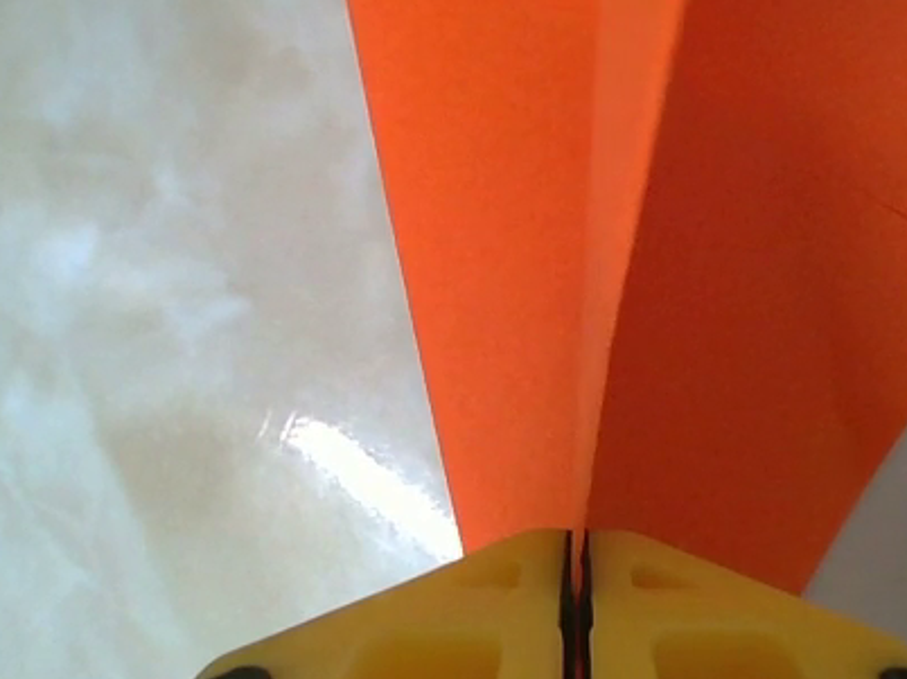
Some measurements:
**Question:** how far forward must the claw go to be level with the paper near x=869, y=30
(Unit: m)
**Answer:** 0.028

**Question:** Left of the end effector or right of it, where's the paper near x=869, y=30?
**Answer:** right

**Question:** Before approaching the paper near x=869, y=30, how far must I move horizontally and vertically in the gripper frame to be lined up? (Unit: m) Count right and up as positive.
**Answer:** 0.032, 0.051

